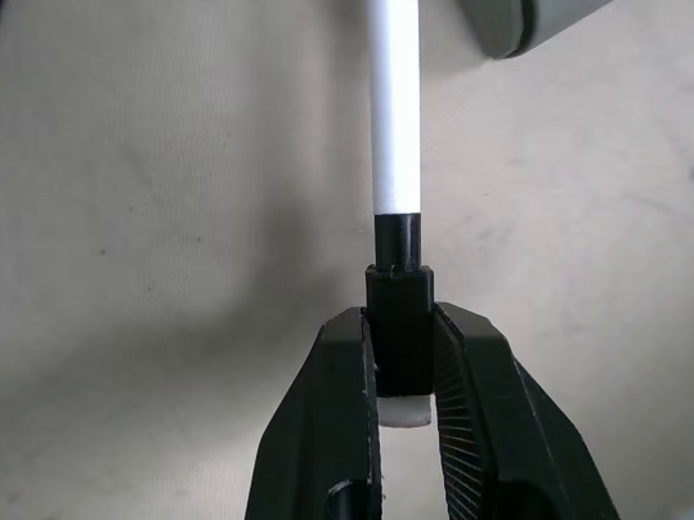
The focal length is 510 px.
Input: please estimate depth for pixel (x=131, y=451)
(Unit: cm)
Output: It's roughly 11 centimeters from the lens.
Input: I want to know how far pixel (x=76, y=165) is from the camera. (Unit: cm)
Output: Around 10 centimeters.
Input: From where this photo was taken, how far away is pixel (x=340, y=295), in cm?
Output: 11 centimeters, roughly.
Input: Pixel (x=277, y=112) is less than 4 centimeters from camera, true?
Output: No.
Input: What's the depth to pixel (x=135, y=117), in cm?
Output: 10 centimeters, roughly.
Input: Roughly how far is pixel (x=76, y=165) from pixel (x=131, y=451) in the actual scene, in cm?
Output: Straight line: 6 centimeters.
